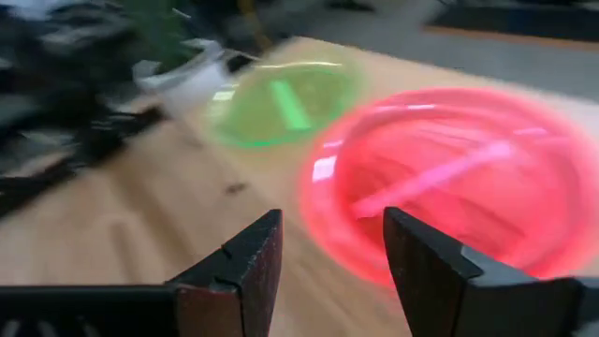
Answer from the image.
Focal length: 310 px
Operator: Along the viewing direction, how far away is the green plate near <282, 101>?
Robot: 0.307 m.
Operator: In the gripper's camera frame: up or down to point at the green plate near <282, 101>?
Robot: Up.
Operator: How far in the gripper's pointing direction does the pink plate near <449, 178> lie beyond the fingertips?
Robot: 0.074 m.
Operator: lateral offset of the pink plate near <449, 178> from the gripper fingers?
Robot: Right 0.076 m.
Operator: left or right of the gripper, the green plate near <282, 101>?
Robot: Left.
